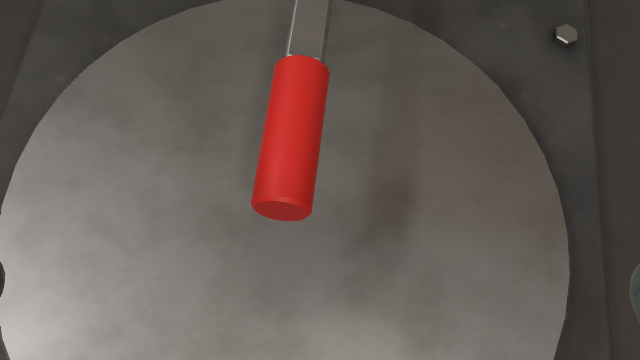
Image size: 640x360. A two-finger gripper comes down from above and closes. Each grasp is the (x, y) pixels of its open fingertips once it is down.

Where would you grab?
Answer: [[537, 23], [589, 53]]

